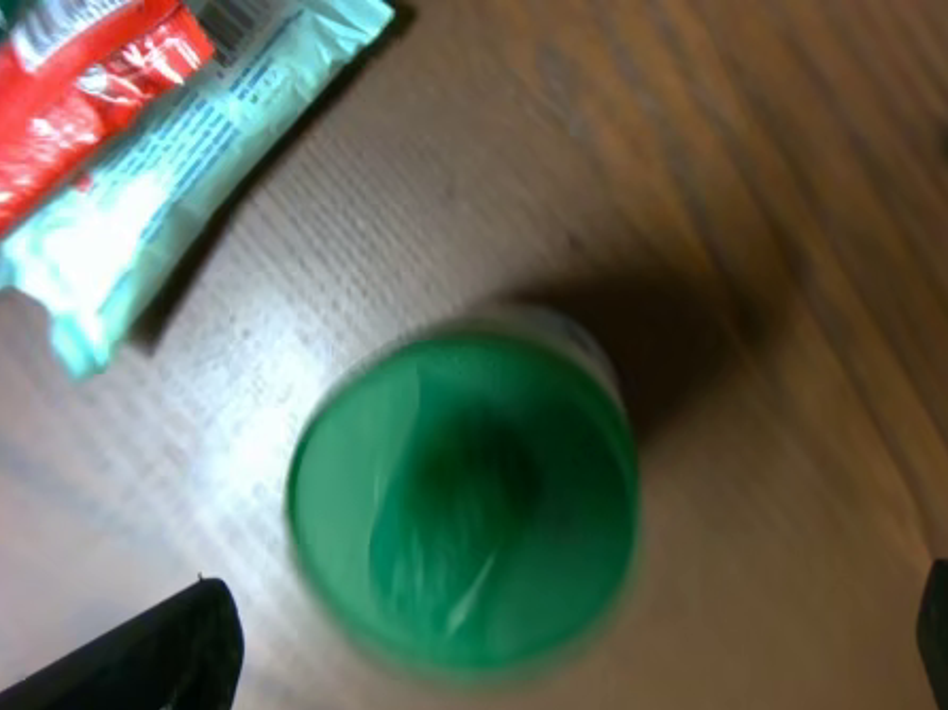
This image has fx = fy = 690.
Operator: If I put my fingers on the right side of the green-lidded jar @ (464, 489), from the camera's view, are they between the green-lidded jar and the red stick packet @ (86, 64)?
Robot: no
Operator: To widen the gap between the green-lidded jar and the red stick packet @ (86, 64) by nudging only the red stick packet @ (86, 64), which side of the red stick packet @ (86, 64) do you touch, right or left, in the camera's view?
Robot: right
